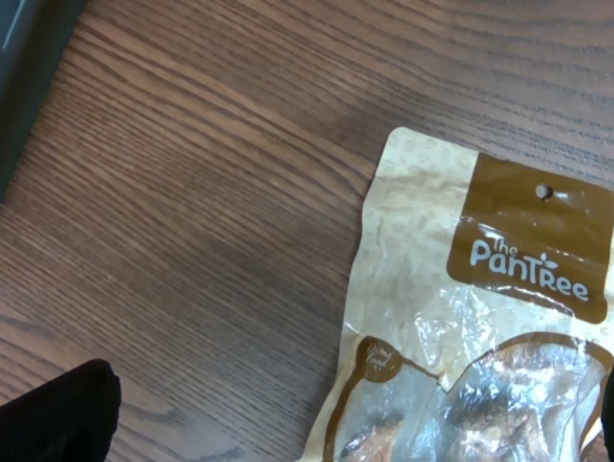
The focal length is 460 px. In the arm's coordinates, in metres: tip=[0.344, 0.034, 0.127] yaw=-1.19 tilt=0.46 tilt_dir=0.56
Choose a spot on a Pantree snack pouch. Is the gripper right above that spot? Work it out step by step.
Pantree snack pouch: at (526, 278)
Where the gripper would land: (373, 297)
Error right in the picture ~ 0.067 m
Error up in the picture ~ 0.012 m
Picture right, in the arm's axes = (cos(yaw), sin(yaw)) = (cos(-1.19), sin(-1.19)) = (0.372, -0.928)
Picture up, in the arm's axes = (-sin(yaw), cos(yaw)) = (0.928, 0.372)
Move = error right * picture right + error up * picture up = 0.067 * (0.372, -0.928) + 0.012 * (0.928, 0.372) = (0.036, -0.058) m
New position = tip + move = (0.344, 0.034) + (0.036, -0.058) = (0.380, -0.024) m
Distance to move = sqrt(0.036**2 + (-0.058)**2) = 0.068 m
Lined up (within 0.02 m)? 0.068 >= 0.02, so no
